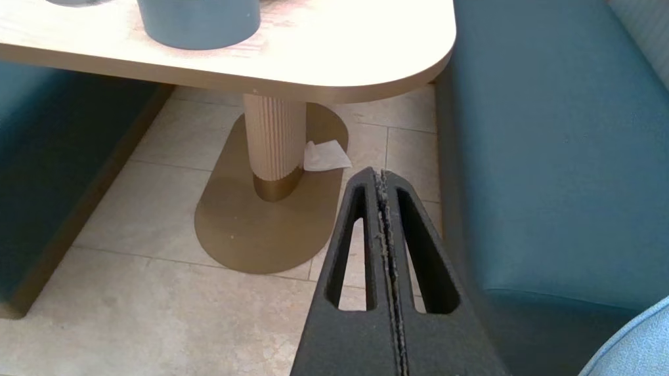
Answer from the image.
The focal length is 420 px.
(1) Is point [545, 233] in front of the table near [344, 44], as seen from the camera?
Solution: nope
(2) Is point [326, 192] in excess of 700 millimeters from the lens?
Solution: yep
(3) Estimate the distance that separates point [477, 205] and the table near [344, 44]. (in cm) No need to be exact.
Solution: 42 centimeters
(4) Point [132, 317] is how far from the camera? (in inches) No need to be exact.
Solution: 39 inches
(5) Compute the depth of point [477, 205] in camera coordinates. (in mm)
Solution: 729 millimeters
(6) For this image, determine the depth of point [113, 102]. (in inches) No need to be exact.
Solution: 45 inches
